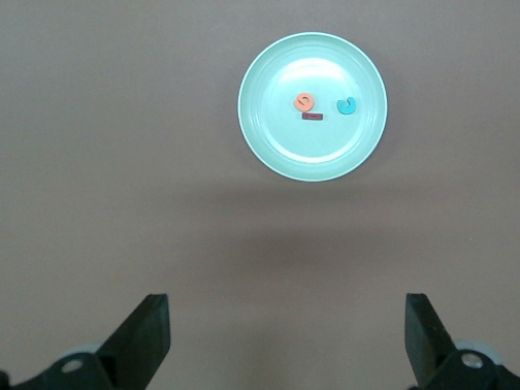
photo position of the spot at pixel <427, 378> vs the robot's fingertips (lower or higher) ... lower
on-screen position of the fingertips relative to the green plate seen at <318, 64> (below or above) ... below
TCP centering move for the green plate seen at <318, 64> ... right by 2 centimeters; up by 15 centimeters
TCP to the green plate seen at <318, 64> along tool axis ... 39 centimeters
